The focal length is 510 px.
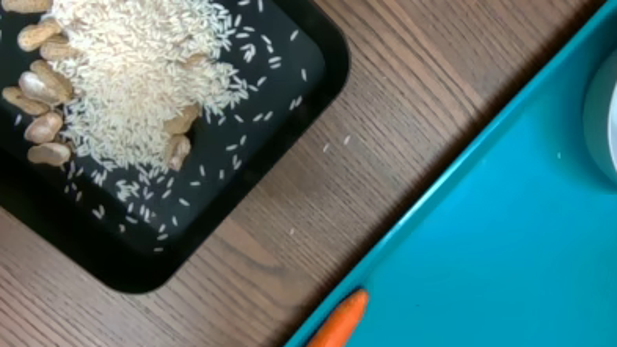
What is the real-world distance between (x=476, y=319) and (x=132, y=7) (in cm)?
28.6

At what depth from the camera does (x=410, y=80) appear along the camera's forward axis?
30.8 cm

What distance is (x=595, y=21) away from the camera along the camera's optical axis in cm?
28.9

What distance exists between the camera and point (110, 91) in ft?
0.96

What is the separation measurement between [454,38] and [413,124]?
0.06 m

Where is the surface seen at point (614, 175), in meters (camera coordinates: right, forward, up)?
(0.181, 0.294, -0.001)

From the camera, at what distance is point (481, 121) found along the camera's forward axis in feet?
1.03

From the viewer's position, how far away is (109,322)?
327mm

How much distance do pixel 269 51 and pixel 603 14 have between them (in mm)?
192

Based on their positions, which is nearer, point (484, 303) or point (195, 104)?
point (195, 104)

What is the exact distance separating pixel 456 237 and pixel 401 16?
0.14 m

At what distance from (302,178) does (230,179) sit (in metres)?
0.04

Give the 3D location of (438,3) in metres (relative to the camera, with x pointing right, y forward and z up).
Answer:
(0.077, 0.301, 0.099)

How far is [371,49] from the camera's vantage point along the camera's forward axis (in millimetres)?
304

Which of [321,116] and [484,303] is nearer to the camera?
[321,116]

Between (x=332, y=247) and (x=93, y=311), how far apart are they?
0.519 feet

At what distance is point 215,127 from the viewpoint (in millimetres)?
304

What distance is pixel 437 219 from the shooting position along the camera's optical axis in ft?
1.05

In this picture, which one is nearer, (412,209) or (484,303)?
(412,209)

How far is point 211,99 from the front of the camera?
0.980 ft

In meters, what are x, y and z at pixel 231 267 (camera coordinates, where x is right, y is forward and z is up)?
(-0.049, 0.324, -0.060)
